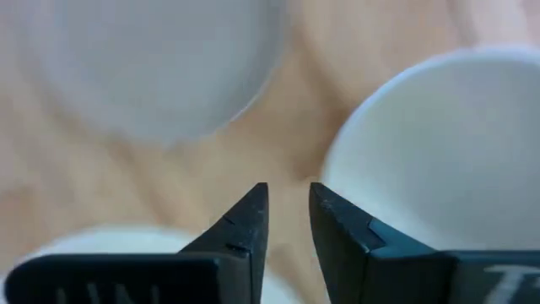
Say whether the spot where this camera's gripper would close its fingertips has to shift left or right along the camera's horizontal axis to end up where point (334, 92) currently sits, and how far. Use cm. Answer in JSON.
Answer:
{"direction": "right", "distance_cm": 3.7}

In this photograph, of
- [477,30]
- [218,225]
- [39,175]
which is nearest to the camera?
[218,225]

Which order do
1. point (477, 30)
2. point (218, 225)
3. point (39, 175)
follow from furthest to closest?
point (39, 175), point (477, 30), point (218, 225)

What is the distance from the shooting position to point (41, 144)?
0.729 ft

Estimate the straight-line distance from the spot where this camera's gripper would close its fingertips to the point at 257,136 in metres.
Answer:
0.108

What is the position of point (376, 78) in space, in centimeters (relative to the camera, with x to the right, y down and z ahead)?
(7.7, -5.4, 19.7)

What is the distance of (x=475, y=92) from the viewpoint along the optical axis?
17.6 centimetres

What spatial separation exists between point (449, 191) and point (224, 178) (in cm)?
17.2

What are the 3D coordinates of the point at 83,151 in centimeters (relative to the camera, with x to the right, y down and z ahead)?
(-15.2, -0.1, 22.2)

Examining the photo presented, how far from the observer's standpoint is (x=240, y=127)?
21.0 centimetres

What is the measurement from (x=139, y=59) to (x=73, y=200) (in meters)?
0.134

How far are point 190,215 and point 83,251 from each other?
10.8 centimetres

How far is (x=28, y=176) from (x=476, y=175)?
0.357m

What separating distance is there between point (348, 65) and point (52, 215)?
0.905 ft

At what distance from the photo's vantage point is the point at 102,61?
205mm

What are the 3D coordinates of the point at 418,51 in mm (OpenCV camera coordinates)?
(105, -71, 191)

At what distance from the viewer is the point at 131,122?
0.703 ft

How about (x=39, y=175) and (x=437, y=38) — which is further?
(x=39, y=175)

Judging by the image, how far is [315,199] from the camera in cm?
9.1

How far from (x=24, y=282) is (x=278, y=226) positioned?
0.659 ft

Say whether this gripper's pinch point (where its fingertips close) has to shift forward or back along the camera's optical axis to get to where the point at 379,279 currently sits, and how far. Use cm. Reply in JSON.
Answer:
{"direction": "back", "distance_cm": 5.5}

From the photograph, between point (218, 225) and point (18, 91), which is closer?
point (218, 225)

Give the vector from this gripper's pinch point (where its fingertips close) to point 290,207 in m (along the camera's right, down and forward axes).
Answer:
(0.006, 0.026, 0.113)

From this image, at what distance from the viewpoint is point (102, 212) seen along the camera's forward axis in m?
0.233

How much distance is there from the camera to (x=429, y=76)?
176 mm

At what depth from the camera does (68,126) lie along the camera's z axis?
0.217 metres
